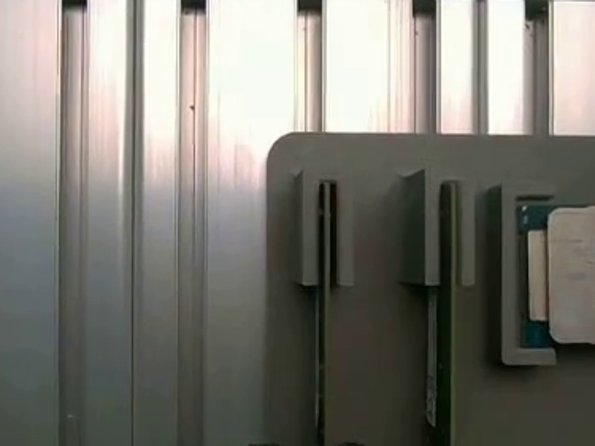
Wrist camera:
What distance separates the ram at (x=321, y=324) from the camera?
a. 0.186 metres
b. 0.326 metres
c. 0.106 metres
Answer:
a
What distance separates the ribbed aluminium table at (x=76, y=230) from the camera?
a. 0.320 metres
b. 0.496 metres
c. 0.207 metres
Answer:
c
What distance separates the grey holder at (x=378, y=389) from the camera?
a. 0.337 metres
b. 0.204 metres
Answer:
b
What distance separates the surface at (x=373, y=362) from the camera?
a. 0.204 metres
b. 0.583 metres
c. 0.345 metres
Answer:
a
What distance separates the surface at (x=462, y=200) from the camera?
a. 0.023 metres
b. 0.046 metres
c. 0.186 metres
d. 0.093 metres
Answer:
c
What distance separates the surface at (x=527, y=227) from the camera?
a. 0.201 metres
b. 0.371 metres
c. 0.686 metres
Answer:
a
